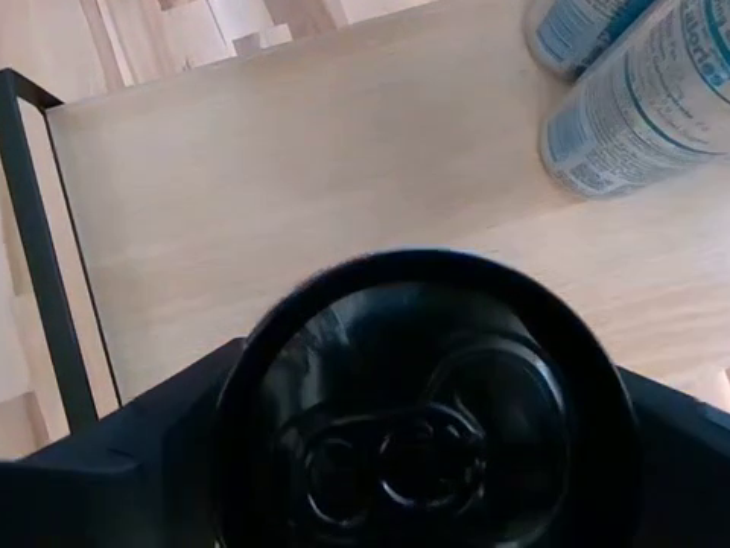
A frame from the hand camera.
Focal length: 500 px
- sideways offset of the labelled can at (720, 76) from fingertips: right by 2.9 in
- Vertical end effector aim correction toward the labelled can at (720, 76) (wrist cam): up
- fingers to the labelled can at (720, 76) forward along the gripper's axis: 1.1 in
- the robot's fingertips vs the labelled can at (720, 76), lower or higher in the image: lower
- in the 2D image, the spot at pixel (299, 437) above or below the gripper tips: below
